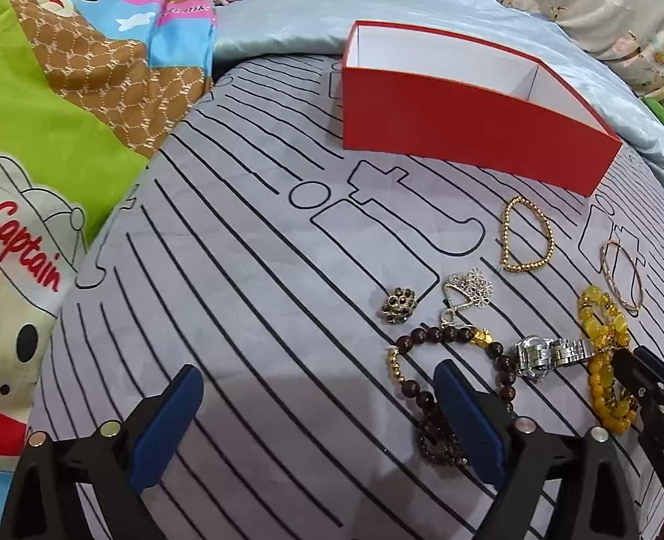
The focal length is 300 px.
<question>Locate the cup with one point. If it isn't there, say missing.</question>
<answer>missing</answer>
<question>Locate a small brooch and estimate the distance from the camera (cm). If it isn't there, say missing.</question>
<answer>(397, 305), 13 centimetres</answer>
